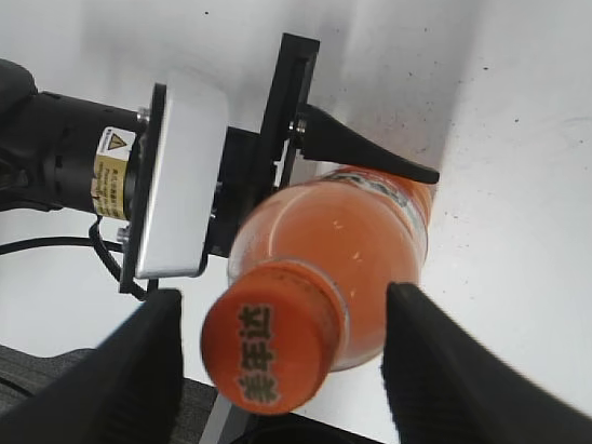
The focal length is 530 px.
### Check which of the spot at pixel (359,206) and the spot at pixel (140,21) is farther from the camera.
The spot at pixel (140,21)

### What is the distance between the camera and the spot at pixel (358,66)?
33.1 centimetres

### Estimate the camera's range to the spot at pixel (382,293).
13.6 centimetres

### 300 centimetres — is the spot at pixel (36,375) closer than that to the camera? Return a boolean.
True

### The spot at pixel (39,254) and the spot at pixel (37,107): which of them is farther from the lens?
The spot at pixel (39,254)

